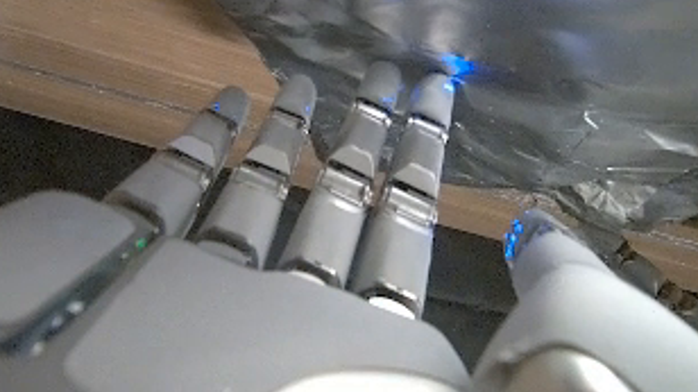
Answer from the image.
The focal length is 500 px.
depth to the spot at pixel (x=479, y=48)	5 in.
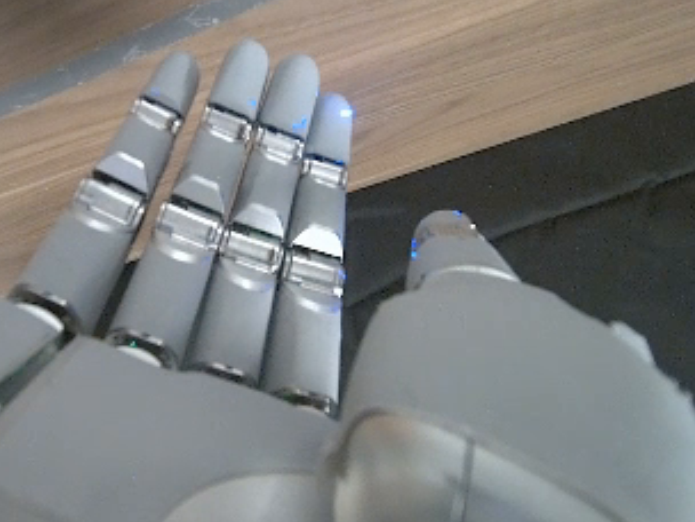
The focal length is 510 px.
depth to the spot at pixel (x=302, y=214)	5 in.
